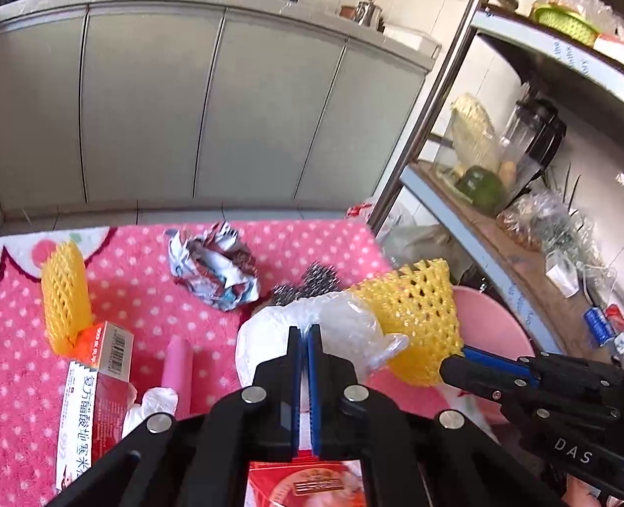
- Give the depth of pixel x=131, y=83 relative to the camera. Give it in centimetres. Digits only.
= 64.8
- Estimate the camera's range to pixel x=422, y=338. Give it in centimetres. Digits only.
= 15.9
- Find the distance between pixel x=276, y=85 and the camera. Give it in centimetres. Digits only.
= 83.7
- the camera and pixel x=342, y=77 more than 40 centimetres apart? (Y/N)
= Y
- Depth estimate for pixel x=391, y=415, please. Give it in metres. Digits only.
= 0.068
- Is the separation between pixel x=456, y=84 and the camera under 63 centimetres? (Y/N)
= N
